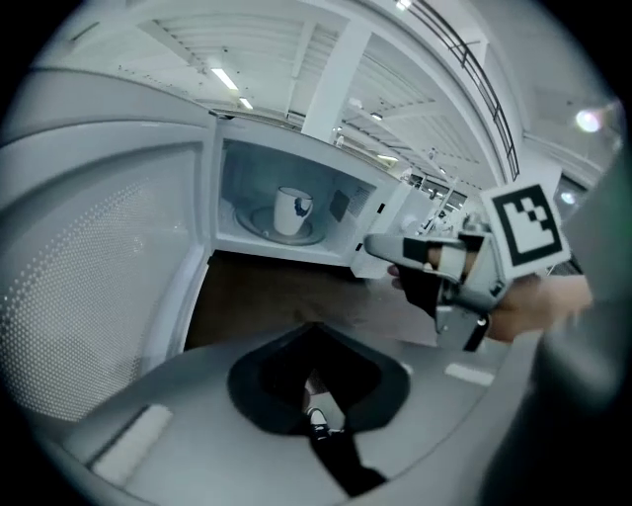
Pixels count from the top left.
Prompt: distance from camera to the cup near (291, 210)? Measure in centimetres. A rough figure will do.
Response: about 28 cm

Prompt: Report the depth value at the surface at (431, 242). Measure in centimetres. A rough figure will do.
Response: about 12 cm

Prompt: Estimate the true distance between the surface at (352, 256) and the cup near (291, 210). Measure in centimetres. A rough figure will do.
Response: about 17 cm

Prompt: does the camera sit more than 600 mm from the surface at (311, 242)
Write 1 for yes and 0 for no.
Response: 0

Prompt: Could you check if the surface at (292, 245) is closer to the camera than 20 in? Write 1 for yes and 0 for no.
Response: 1

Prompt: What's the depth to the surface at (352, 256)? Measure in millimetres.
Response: about 343 mm

